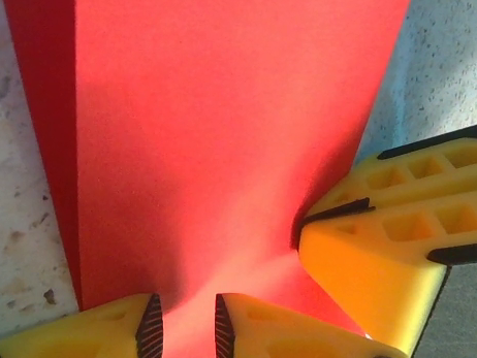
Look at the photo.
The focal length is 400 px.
claw alignment to the red sheet located at (235,38):
1.0 cm to the right, 5.8 cm up.
the red sheet located at (235,38) approach depth from fingertips:
1.8 cm.
